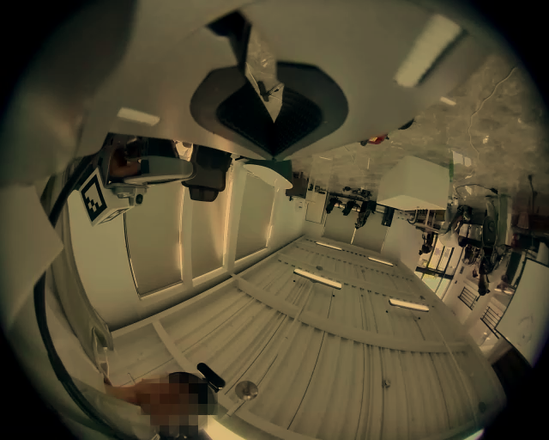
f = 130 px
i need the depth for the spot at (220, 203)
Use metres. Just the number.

2.3

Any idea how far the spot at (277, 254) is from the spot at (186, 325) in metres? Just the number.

3.2

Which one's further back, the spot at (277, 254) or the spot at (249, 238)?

spot at (277, 254)

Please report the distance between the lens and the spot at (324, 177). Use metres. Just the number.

3.8

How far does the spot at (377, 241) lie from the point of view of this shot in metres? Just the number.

4.6

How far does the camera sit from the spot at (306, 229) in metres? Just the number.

5.6

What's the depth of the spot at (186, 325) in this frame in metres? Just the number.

1.4

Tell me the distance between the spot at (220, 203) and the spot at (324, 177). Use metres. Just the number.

3.2

